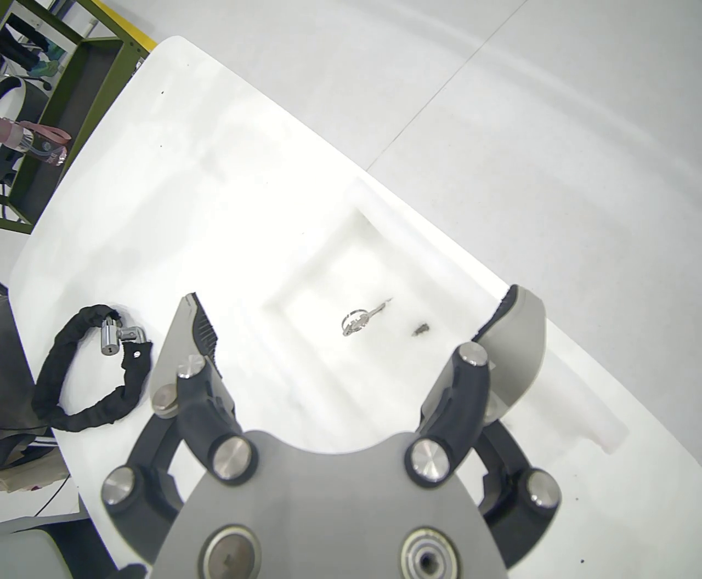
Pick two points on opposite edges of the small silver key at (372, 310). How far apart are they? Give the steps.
True span ≈ 5.0 cm
Edges: (342, 330), (389, 299)
Apparent span = √((389 - 342)² + (330 - 299)²) = 56 px
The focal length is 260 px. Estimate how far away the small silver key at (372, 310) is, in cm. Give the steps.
Depth = focal length × true span / apparent span = 260 × 5.0 / 56 = 23.2 cm
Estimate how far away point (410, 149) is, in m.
0.851
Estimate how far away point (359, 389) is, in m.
0.227
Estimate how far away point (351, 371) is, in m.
0.232
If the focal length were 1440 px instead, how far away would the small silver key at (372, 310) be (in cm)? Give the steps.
Depth = focal length × true span / apparent span = 1440 × 5.0 / 56 = 128.6 cm
